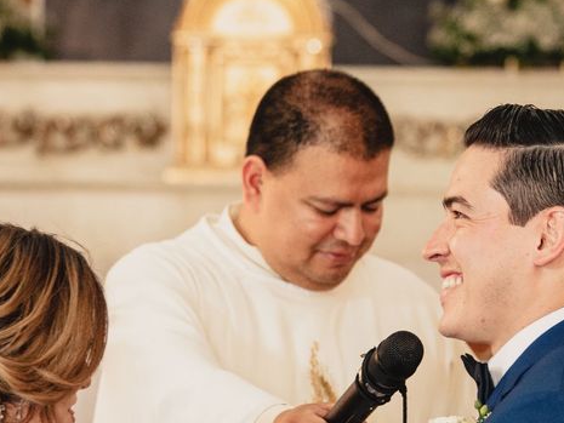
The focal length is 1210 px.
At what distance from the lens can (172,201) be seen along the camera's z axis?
23.8 feet

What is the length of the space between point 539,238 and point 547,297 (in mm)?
108

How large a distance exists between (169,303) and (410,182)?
162 inches

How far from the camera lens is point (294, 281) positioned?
3698 millimetres

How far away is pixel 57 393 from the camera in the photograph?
2.16 meters

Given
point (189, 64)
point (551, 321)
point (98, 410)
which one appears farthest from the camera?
point (189, 64)

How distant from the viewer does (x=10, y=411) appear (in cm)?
217

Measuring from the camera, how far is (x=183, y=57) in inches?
285

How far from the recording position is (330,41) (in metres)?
7.32

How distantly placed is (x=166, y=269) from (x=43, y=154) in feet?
13.0

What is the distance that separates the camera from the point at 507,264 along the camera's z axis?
2221 millimetres

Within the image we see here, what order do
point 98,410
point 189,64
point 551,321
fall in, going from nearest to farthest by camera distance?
point 551,321
point 98,410
point 189,64

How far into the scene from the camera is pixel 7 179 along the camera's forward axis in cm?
729

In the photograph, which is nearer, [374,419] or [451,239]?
[451,239]

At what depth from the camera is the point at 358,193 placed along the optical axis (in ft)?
11.2

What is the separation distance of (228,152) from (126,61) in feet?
4.42

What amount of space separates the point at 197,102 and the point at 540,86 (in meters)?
2.03

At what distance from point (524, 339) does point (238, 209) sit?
1.77m

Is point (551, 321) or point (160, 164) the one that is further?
point (160, 164)

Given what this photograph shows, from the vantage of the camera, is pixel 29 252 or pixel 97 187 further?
pixel 97 187

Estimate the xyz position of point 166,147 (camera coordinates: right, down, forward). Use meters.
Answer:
(-0.71, -0.40, 7.44)

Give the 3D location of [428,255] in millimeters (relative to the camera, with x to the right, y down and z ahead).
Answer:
(289, 86, 2389)

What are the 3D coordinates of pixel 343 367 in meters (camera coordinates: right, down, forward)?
(0.19, 0.47, 3.64)
